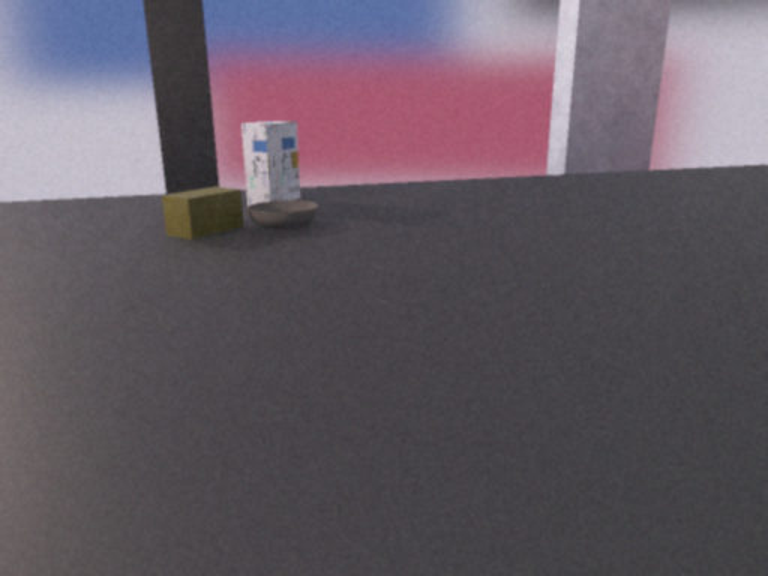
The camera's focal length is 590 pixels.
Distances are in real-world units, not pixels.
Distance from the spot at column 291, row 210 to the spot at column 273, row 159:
5.1 in
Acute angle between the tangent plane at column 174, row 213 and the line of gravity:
0°
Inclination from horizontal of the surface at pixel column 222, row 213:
90°
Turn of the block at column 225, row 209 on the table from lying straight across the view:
59°
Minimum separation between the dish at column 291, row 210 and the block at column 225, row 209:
0.3 in
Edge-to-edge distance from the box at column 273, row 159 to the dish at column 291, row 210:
3.5 in
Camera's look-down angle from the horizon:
18°
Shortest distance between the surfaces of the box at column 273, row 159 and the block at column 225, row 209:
5.1 in
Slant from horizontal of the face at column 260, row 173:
90°
